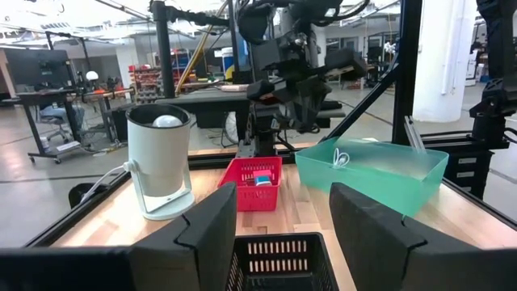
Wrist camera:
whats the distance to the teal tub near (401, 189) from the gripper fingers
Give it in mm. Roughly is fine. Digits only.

368

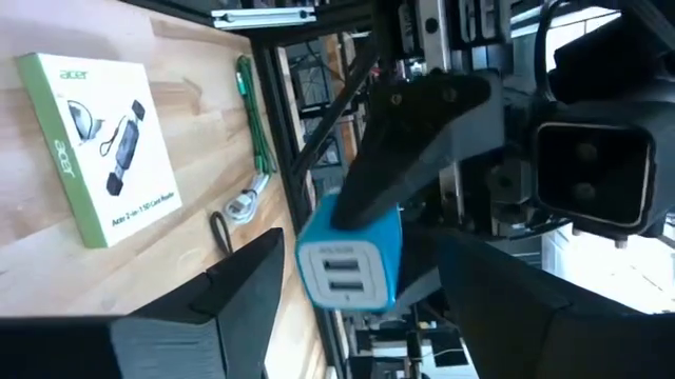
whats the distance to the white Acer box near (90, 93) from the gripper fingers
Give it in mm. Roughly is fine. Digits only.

206

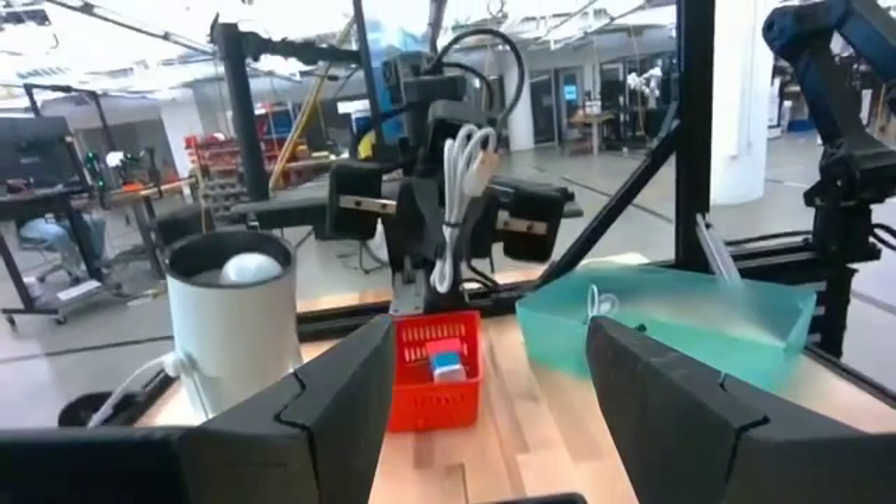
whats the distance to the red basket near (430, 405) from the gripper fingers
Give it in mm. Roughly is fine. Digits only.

325

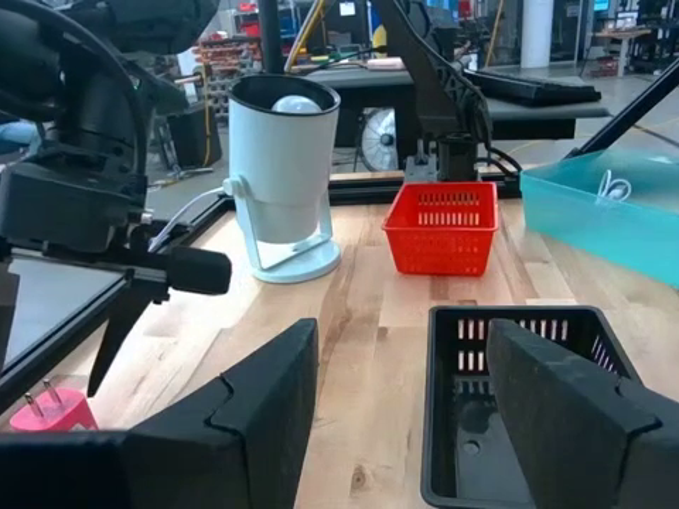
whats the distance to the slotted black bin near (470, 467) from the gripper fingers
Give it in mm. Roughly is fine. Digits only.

192

